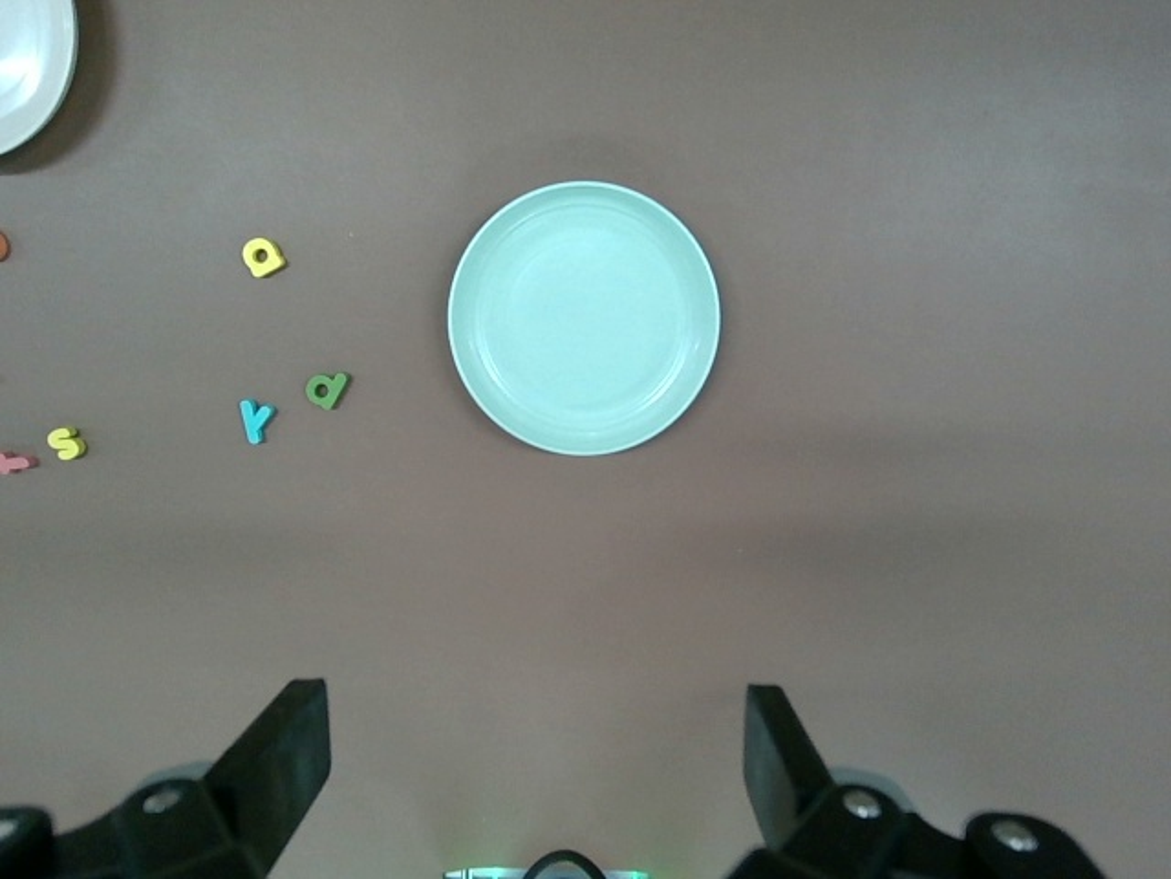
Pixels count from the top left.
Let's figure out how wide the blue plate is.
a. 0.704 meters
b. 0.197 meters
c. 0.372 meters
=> b
